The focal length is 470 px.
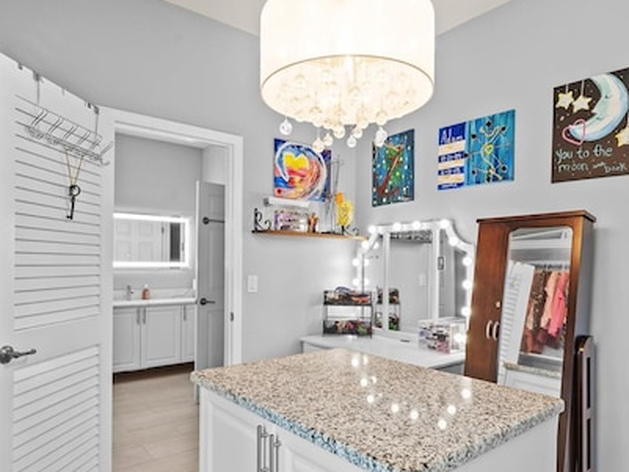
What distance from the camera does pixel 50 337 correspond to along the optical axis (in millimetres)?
2076

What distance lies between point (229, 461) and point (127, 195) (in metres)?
4.36

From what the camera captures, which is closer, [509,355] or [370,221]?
[509,355]

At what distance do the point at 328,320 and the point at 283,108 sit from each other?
87.2 inches

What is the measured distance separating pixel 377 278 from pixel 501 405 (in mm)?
2266

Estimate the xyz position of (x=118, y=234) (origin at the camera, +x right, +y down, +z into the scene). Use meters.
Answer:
(-2.20, -0.01, 5.35)

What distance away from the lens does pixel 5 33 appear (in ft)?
7.52

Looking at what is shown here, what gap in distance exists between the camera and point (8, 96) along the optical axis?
6.33 ft

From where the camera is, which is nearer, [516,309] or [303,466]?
[303,466]

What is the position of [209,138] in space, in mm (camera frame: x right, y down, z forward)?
(-661, -607, 3028)

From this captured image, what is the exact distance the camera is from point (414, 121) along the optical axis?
334 cm

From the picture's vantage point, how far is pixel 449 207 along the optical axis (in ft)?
10.1

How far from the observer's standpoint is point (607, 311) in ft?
7.46

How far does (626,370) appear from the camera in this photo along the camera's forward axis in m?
2.19

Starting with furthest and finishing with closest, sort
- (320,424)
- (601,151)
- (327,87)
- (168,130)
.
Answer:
(168,130) → (601,151) → (327,87) → (320,424)

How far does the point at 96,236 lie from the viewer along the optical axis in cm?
240

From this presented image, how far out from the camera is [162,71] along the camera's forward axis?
2.84 metres

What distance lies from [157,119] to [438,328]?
2117 millimetres

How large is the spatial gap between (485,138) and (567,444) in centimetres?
173

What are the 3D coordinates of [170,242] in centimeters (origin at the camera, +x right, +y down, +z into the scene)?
(-175, 9, 576)

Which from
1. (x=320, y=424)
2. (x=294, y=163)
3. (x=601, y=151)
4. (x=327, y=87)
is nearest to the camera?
(x=320, y=424)

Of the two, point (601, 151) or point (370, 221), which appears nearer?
point (601, 151)

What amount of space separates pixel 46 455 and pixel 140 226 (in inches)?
148
